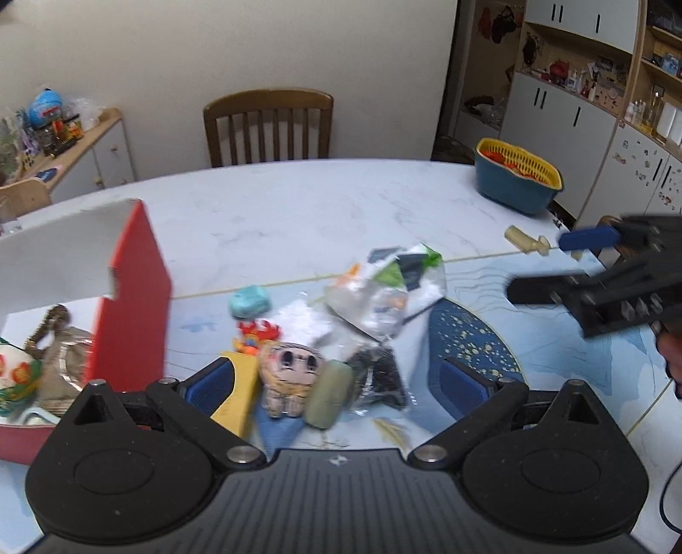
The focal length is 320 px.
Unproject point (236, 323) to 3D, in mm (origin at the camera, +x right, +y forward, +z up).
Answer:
(-95, 290, -38)

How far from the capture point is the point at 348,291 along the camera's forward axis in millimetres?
273

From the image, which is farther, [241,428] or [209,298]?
[209,298]

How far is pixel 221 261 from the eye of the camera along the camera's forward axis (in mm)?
350

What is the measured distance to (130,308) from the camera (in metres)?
0.196

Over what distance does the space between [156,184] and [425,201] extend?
46.0 cm

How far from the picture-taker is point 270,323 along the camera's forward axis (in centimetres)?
27.3

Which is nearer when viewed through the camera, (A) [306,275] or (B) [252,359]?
(B) [252,359]

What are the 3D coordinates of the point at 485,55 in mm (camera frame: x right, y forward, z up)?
(1398, 2187, 2154)

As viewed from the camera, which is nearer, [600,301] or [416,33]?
[600,301]

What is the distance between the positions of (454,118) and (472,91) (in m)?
0.352

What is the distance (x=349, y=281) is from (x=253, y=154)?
39.49 inches

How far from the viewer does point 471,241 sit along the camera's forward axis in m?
0.409

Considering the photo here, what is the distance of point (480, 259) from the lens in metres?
0.383

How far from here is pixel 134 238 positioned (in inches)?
8.74

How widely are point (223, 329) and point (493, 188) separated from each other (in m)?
0.467

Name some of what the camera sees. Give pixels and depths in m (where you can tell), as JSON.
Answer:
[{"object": "red cardboard box", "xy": [132, 298], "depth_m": 0.205}, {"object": "yellow box", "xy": [239, 392]}, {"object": "white marble counter", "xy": [299, 213], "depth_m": 0.426}]

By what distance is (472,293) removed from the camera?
1.114 ft
